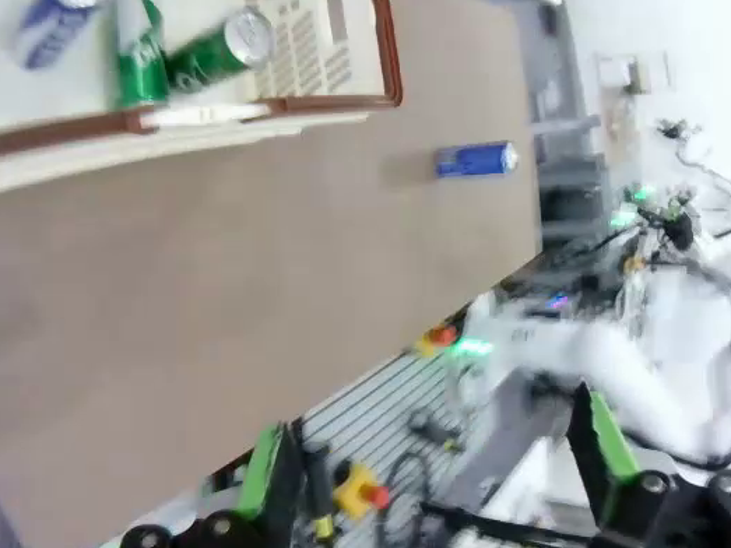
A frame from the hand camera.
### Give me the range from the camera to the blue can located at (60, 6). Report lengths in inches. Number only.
10.3

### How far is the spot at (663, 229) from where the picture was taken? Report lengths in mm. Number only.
1031

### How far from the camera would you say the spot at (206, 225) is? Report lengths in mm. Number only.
512

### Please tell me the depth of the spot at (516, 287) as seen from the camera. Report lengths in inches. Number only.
128.0

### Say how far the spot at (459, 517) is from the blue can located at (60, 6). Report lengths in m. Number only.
0.947

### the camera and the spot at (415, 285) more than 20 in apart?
Yes

